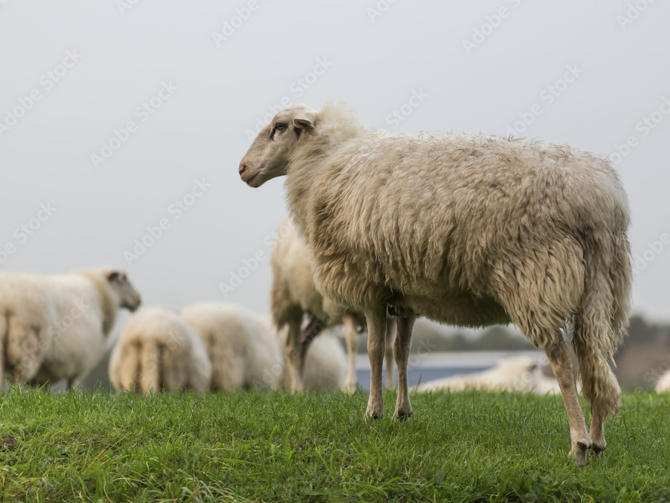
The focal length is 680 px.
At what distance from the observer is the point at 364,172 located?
4.13 m

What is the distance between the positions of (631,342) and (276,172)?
22484mm

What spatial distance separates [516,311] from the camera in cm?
348

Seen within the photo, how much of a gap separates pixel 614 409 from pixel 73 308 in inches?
328

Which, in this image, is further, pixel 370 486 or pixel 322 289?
pixel 322 289

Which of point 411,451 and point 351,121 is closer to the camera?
point 411,451

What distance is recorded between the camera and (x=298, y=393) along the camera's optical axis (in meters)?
5.93

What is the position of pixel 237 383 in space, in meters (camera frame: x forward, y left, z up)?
(10.53, 1.51, -2.04)

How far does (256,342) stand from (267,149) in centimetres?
634

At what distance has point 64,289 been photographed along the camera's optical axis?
10234mm

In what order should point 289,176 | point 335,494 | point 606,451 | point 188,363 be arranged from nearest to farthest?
point 335,494 → point 606,451 → point 289,176 → point 188,363

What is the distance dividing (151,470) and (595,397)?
233cm

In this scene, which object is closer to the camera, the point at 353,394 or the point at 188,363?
the point at 353,394

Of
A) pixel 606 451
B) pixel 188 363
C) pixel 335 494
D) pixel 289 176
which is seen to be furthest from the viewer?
pixel 188 363

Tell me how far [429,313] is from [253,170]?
5.43ft

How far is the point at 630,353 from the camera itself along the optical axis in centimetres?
2451

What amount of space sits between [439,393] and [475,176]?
328 cm

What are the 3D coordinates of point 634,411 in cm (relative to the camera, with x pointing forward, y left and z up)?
(584, -257, -137)

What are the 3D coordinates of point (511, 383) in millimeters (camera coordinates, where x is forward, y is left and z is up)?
(8947, -2319, -1734)

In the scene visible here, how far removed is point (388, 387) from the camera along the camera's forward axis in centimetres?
718

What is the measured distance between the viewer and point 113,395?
5.17m

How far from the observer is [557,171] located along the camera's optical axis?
139 inches

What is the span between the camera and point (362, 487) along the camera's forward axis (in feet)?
10.7
